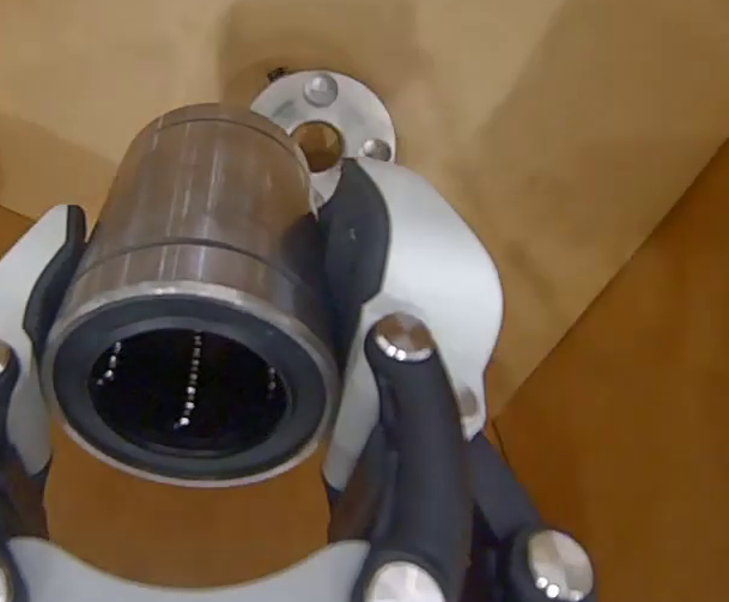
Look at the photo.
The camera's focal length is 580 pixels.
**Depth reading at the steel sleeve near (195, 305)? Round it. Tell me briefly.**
Approximately 3 in.

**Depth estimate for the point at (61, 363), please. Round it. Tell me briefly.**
Roughly 3 in from the viewpoint.

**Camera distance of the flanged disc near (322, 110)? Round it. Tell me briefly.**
I'd say 8 in.

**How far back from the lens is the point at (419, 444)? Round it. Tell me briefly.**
The depth is 3 in.

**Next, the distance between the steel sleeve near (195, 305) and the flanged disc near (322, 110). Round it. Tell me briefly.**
They're about 5 in apart.

